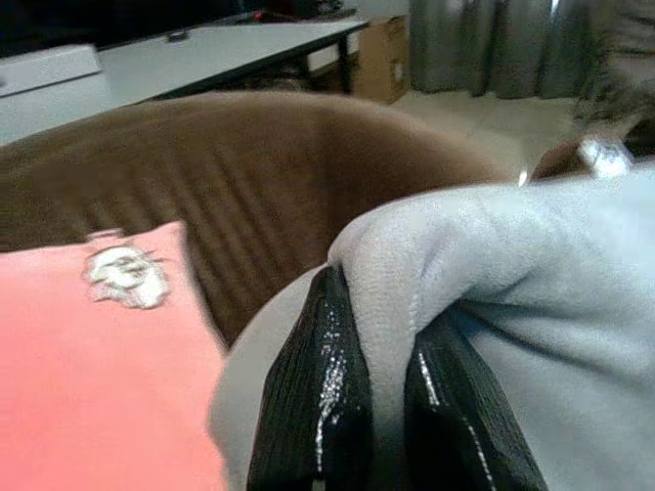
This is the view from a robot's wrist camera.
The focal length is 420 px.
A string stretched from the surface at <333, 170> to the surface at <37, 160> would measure 37.3 cm.
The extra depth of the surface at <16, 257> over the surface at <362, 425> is 35.6 cm.
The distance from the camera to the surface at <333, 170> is 61.2 cm.
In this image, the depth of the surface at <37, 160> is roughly 49.8 cm.
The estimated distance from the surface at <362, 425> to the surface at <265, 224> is 55.3 cm.
